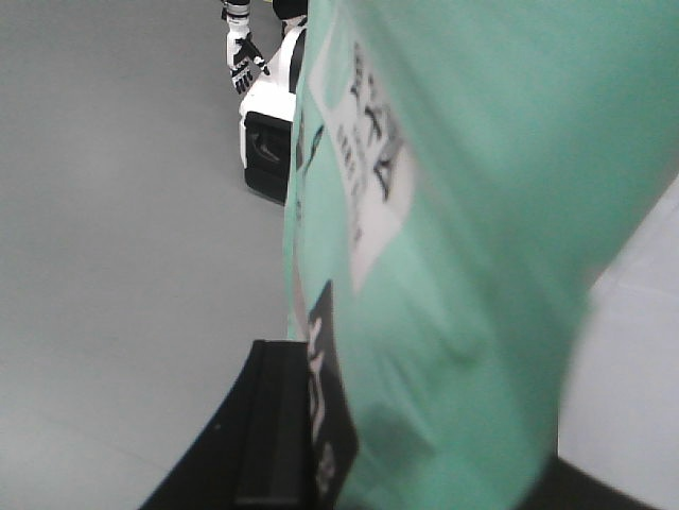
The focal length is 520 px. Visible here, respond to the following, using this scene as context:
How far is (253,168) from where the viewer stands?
149.2 cm

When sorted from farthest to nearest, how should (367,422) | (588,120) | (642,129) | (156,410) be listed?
1. (156,410)
2. (642,129)
3. (588,120)
4. (367,422)

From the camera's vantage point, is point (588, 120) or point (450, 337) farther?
point (588, 120)

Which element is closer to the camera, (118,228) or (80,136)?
(118,228)

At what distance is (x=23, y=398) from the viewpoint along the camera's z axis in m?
1.12

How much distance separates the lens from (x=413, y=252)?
10.1 cm

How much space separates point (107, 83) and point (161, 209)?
0.66m

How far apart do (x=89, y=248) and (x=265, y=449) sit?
145.3 cm

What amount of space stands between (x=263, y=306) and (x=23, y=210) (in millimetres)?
730

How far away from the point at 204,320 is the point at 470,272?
124.2 cm

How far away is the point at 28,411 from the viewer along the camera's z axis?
1102 mm

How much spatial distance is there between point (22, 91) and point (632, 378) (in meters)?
1.95

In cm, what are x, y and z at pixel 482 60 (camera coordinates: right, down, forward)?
(3.1, -4.0, 11.9)

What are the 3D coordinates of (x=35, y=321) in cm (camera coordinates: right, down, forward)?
(-72.2, 19.0, 123.8)

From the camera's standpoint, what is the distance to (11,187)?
1.50 meters

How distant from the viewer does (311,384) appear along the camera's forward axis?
0.344 feet

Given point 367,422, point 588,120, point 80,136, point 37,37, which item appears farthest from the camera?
point 37,37

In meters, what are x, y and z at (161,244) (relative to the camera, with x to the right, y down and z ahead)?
(-0.489, 0.013, 1.412)

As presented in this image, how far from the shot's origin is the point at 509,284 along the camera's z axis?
0.12m

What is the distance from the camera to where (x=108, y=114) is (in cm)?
173.8

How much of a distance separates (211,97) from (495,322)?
1.88 meters

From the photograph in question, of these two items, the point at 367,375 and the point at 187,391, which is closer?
the point at 367,375

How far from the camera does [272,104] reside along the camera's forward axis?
4.559 feet
